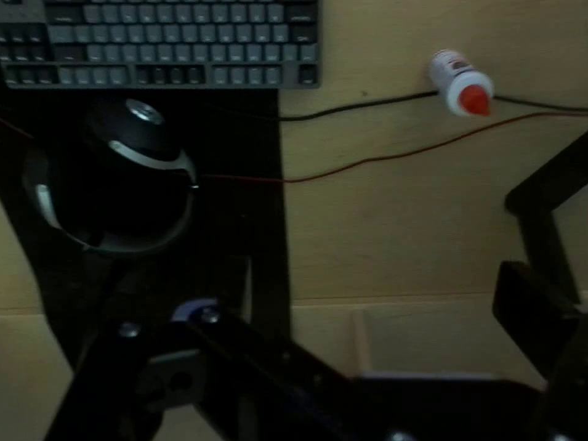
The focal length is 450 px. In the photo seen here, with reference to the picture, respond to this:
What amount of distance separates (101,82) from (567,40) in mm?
513

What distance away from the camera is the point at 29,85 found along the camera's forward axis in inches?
20.47

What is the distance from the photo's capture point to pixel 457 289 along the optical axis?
2.262 feet

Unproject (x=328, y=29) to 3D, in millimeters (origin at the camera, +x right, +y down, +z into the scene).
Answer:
(38, -210, 496)

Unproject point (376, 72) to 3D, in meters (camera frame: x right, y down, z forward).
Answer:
(0.095, -0.170, 0.518)

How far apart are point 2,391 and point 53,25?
0.64 meters

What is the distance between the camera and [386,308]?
714mm

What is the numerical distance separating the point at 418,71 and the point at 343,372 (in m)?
0.52

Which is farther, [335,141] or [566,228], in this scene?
[566,228]

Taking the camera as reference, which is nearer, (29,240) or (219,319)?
(219,319)

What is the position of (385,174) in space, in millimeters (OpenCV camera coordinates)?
(118, -60, 587)

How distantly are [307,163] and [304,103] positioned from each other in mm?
79

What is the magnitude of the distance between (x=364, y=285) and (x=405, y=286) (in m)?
0.06

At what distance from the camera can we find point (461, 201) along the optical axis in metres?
0.60

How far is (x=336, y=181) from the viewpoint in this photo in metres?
0.59

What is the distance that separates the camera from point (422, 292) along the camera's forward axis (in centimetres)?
69.7

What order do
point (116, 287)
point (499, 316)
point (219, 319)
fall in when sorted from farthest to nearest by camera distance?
1. point (116, 287)
2. point (499, 316)
3. point (219, 319)

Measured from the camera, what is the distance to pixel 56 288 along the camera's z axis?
727 mm

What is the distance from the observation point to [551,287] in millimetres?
135

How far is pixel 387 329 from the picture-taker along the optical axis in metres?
0.74

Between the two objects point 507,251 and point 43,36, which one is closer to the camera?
point 43,36

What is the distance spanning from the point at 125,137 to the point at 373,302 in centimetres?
44.1

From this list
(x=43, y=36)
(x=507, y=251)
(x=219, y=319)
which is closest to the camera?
(x=219, y=319)
